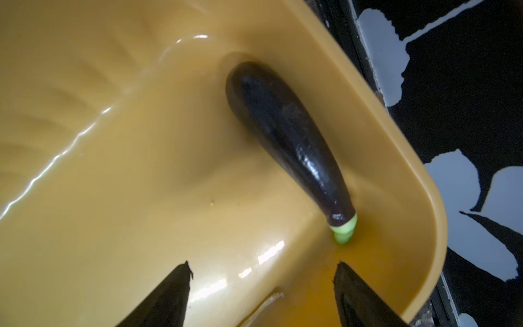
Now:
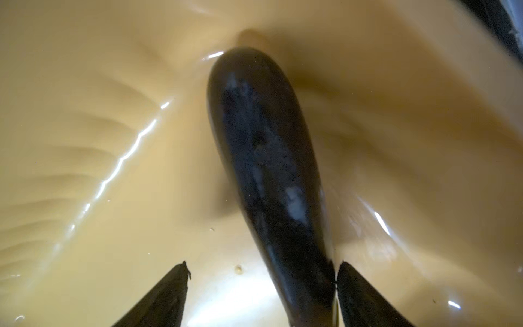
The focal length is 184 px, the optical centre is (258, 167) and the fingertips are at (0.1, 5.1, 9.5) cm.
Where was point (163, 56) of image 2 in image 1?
[154, 31]
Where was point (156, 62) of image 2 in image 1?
[147, 34]
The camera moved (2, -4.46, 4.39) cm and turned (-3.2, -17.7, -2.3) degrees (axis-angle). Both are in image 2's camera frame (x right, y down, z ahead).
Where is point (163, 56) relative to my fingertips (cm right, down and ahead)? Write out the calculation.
Same point in image 1: (154, 31)
Lens distortion: small
With the camera's turn undone = (154, 31) rotated by (3.2, 17.7, 2.3) degrees = (222, 28)
Shift in x = 222 - 163 = 59 px
Pixels from centre = 222 - 258 = -36 px
Depth = (focal length × move right - pixels from centre × move ahead) / shift = (184 × 2 - (-36) × 4.39) / 59 = (368 - (-158.04)) / 59 = 526.04 / 59 = 8.9 cm
Right of the camera ≈ -4.6 cm
Down from the camera ≈ -5.1 cm
From the fingertips = (right, down, depth) - fingertips = (-4.6, -5.1, 8.9) - (0.1, 5.1, 9.5) = (-4.7, -10.2, -0.6) cm
If I closed now, would that point be between the fingertips? no
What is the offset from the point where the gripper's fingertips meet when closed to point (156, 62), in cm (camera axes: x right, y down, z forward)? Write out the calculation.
Same point in image 1: (147, 34)
Lens distortion: small
With the camera's turn undone = (147, 34) rotated by (3.2, 17.7, 2.3) degrees = (216, 32)
Shift in x = 216 - 156 = 60 px
Pixels from centre = 216 - 258 = -42 px
Depth = (focal length × move right - pixels from centre × move ahead) / shift = (184 × 2 - (-42) × 4.39) / 60 = (368 - (-184.38)) / 60 = 552.38 / 60 = 9.2 cm
Right of the camera ≈ -5.1 cm
Down from the camera ≈ -4.9 cm
From the fingertips = (right, down, depth) - fingertips = (-5.1, -4.9, 9.2) - (0.1, 5.1, 9.5) = (-5.2, -10.0, -0.3) cm
If I closed now, would that point be between the fingertips? no
